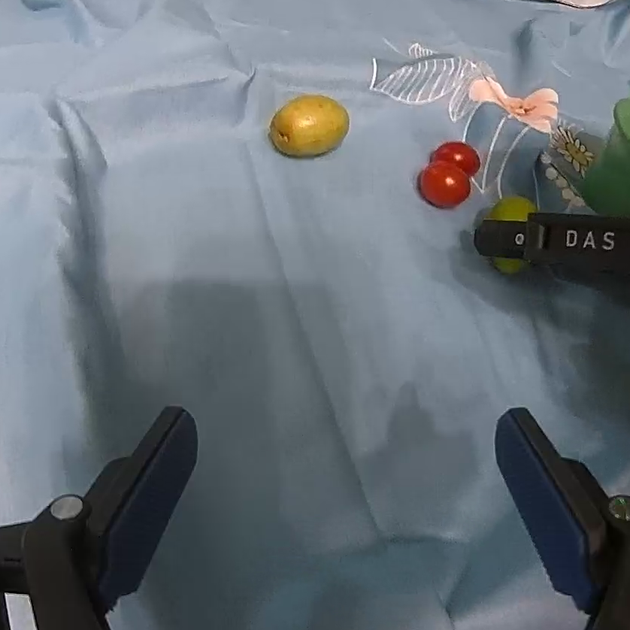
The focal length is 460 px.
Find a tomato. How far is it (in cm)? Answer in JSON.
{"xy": [444, 186], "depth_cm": 25.3}
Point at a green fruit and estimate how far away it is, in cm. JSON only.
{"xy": [310, 125], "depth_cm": 23.9}
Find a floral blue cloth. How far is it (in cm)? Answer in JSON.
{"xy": [34, 227], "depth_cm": 15.2}
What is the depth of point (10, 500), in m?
0.119
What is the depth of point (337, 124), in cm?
24.8
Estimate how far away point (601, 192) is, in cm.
26.0
